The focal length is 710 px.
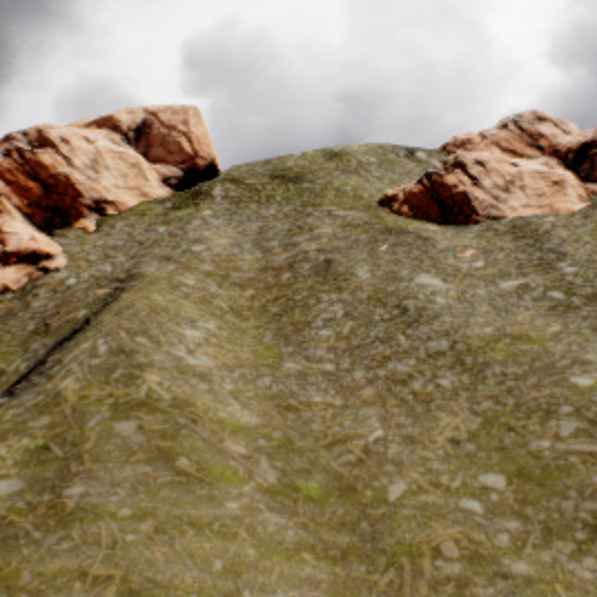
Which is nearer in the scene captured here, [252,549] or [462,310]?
[252,549]

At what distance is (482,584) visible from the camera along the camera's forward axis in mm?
21078

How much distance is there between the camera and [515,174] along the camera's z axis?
56.8m

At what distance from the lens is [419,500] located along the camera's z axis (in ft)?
83.2

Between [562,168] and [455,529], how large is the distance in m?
41.6

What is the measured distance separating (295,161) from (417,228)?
27315 millimetres

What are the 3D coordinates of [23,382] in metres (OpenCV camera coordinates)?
(-13.17, 3.86, 37.42)

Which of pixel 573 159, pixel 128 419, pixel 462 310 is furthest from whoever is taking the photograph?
pixel 573 159

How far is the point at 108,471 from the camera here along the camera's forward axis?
27339mm

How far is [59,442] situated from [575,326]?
23.6 metres

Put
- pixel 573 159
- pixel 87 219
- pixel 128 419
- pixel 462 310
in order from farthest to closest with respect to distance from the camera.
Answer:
1. pixel 87 219
2. pixel 573 159
3. pixel 462 310
4. pixel 128 419

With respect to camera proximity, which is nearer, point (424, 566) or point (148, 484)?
point (424, 566)

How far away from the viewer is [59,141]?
7051 centimetres

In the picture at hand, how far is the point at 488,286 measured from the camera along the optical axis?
41.7 metres

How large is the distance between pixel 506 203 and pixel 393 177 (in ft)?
65.0

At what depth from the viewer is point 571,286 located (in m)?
38.6

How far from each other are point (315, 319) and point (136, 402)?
529 inches

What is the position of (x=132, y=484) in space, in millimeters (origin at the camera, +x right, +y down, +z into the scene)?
(-5585, 6333, 26543)

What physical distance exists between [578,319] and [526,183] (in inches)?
930

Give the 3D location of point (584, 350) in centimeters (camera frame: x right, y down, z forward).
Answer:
(1316, 235, 3159)

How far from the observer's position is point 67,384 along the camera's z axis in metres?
32.8

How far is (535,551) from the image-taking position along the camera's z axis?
21.9 meters

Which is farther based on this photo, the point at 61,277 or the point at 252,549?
the point at 61,277
